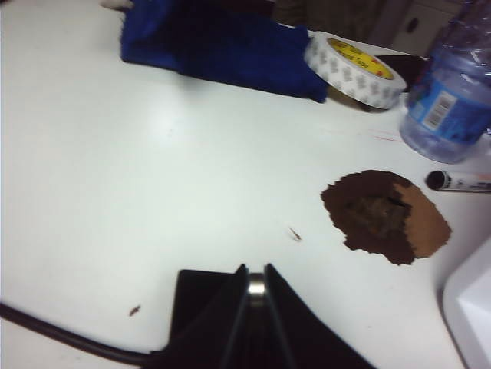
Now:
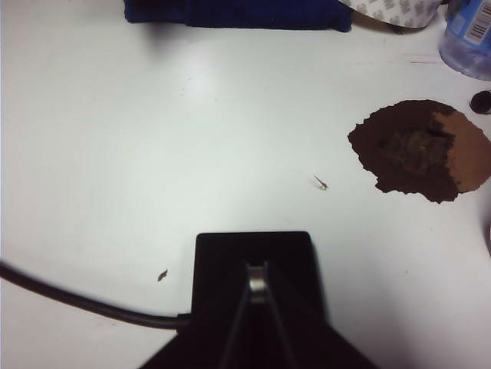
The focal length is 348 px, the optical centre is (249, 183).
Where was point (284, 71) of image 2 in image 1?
[266, 128]
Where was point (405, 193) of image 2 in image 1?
[369, 252]
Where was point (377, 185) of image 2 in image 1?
[345, 243]
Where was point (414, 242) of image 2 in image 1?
[377, 300]
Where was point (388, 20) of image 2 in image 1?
[359, 98]
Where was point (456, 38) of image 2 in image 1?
[415, 122]
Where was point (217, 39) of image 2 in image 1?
[206, 90]
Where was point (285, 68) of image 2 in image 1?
[267, 125]
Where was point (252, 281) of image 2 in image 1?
on the gripper
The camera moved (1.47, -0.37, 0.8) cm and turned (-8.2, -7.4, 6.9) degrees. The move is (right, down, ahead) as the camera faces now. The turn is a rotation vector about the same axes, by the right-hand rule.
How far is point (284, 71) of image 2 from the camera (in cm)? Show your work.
Match in image 1: (266, 128)
Lens distortion: small
With the camera's turn undone = (266, 128) rotated by (8.2, 7.4, -6.9) degrees = (303, 70)
Disparity in x = 303 - 284 = 19 px
Pixels from centre = 303 - 249 = 54 px
Depth = (focal length · move right - pixels from centre · move ahead) / disparity = (348 · 1.47 - 54 · 0.8) / 19 = (511.56 - 43.2) / 19 = 468.36 / 19 = 24.7 cm
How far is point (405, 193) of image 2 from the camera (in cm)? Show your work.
Match in image 1: (369, 252)
Lens distortion: small
With the camera's turn undone = (369, 252) rotated by (8.2, 7.4, -6.9) degrees = (424, 186)
Disparity in x = 424 - 405 = 19 px
Pixels from centre = 424 - 249 = 175 px
Depth = (focal length · move right - pixels from centre · move ahead) / disparity = (348 · 1.47 - 175 · 0.8) / 19 = (511.56 - 140) / 19 = 371.56 / 19 = 19.6 cm
